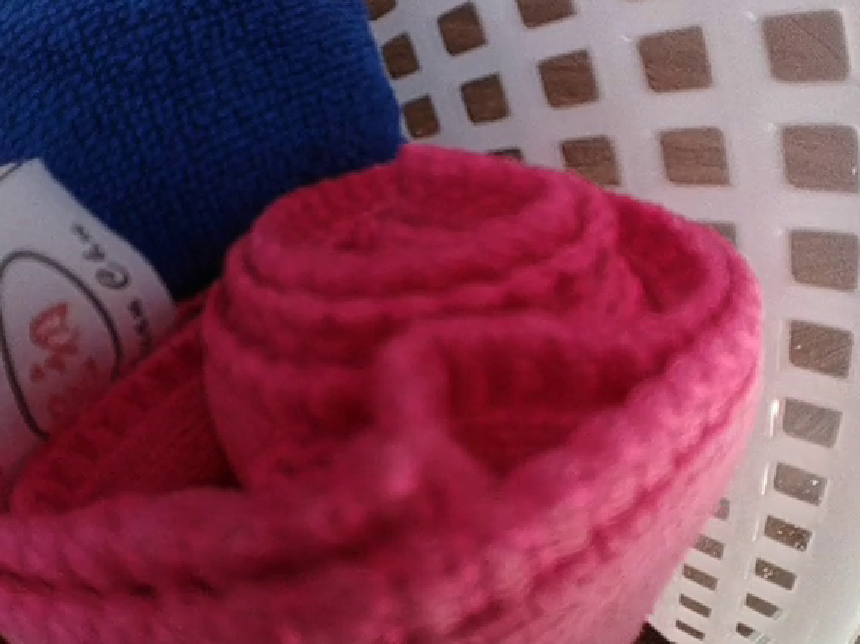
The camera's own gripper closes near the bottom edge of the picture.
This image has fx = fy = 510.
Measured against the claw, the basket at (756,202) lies right.
